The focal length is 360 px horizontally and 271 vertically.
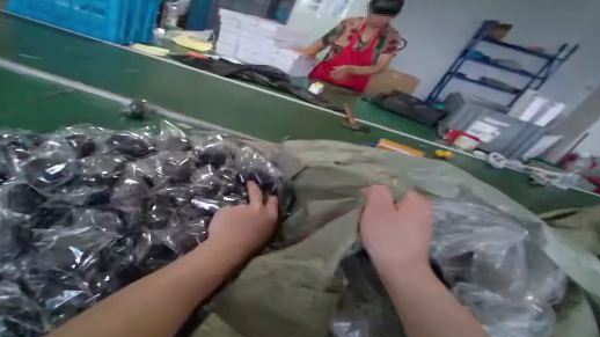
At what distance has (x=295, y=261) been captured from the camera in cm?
34.4

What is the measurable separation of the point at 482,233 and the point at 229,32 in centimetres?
201.7

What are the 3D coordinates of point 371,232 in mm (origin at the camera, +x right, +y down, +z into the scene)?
(61, 75, 317)

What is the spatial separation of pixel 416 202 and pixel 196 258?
0.766 feet

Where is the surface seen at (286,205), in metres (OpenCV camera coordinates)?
(-0.022, 0.077, 0.545)

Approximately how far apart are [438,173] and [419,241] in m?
0.26

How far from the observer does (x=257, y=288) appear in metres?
0.35

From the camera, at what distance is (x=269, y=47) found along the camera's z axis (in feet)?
6.65

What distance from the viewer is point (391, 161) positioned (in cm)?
51.1

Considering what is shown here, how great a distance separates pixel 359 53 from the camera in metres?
2.20

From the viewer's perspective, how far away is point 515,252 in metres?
0.53

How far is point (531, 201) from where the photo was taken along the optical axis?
1.53 meters

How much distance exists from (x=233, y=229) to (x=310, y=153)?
0.604ft

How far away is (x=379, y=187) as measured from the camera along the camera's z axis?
339mm

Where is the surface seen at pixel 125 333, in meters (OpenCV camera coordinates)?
(-0.130, 0.163, 0.250)

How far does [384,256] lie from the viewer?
308 millimetres

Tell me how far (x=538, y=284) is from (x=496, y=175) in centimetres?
118.0
